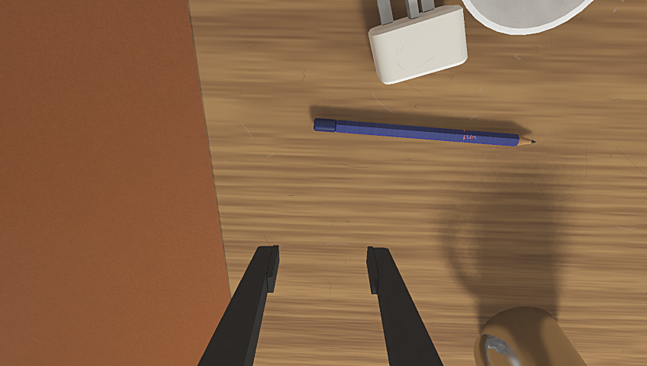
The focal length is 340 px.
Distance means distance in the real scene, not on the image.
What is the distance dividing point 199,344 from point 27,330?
0.654m

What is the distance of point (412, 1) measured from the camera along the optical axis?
0.161 metres

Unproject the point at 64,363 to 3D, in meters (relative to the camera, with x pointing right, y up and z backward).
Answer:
(-1.048, -0.730, -1.367)

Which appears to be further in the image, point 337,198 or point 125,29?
point 125,29

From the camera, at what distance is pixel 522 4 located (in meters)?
0.181

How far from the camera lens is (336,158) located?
0.231 metres

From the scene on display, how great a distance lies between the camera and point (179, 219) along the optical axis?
1025 mm

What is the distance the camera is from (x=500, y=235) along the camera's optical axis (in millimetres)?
256

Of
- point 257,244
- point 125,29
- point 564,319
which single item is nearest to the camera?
point 257,244

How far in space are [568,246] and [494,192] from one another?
81mm

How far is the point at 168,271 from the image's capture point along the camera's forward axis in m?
1.123

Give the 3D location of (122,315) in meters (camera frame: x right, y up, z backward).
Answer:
(-0.730, -0.480, -1.227)

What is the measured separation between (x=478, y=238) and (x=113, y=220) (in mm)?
1093

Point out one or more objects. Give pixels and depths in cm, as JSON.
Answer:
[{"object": "charger", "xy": [417, 40], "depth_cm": 16.3}, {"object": "pencil", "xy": [420, 133], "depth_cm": 21.3}]

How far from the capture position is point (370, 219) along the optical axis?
0.253 meters

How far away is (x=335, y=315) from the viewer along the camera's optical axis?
30.0cm

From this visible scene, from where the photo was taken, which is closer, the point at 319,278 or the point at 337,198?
the point at 337,198

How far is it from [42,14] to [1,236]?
74.4cm
